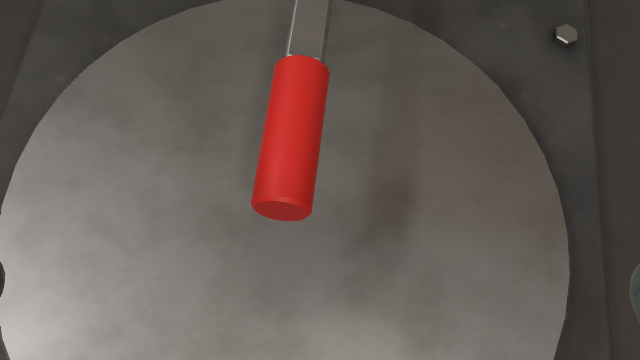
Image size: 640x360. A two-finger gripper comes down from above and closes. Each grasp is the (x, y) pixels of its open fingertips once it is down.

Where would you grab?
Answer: [[537, 23], [589, 53]]

